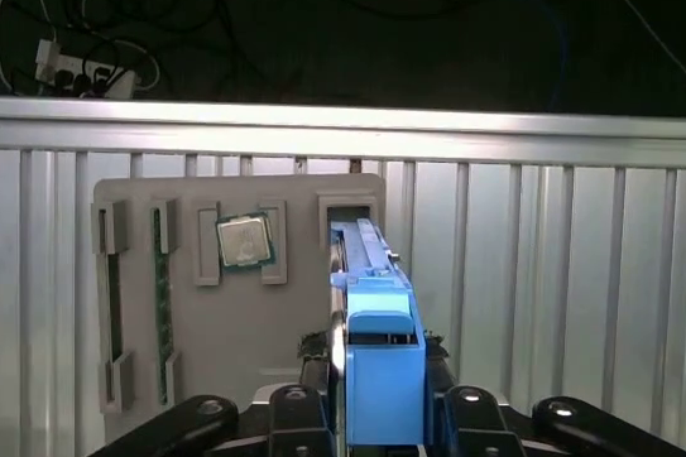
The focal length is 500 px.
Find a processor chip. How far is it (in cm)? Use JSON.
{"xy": [245, 245], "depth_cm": 34.5}
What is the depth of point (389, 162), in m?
0.366
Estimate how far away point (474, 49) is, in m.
1.182
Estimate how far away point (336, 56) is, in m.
1.170
